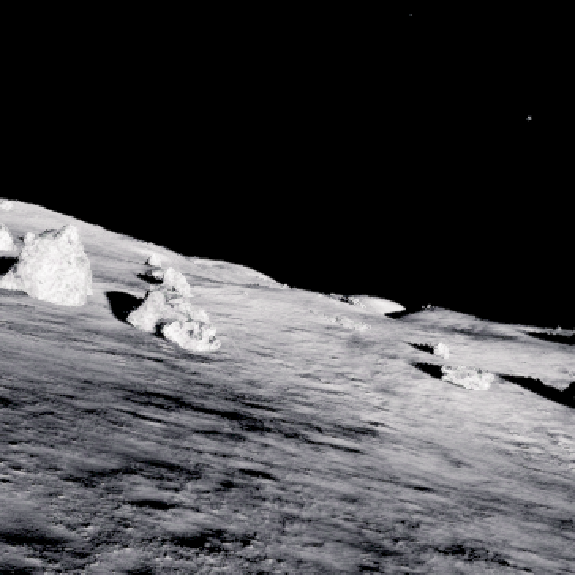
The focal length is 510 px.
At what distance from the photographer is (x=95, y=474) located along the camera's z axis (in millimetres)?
7521

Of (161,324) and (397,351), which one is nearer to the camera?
(161,324)

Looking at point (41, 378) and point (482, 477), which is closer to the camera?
point (41, 378)

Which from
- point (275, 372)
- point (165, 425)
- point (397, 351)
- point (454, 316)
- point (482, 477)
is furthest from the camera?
point (454, 316)

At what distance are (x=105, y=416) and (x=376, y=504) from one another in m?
6.43

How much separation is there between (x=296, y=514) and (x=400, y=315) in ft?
252

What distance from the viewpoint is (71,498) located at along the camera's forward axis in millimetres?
6408

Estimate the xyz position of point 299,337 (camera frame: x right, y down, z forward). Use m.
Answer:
(0.65, 4.00, 39.38)

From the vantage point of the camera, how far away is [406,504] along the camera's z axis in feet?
39.5

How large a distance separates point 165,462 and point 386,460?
30.7 feet

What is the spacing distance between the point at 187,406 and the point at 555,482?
57.7 feet

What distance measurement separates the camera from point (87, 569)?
487 centimetres

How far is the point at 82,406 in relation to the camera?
1136 centimetres

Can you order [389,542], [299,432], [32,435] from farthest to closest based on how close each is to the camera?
1. [299,432]
2. [389,542]
3. [32,435]

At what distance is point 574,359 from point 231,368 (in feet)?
141

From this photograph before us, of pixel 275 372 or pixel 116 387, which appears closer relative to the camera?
pixel 116 387

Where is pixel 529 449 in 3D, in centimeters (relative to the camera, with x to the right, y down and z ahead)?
(1316, 920, 3025)

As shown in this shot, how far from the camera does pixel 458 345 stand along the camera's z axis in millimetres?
51906

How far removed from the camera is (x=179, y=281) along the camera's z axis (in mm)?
42298

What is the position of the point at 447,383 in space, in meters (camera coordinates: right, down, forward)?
(11.12, 7.07, 38.30)

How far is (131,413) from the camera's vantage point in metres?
12.2

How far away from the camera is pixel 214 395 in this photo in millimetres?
18152

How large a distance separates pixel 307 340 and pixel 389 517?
28.5 meters
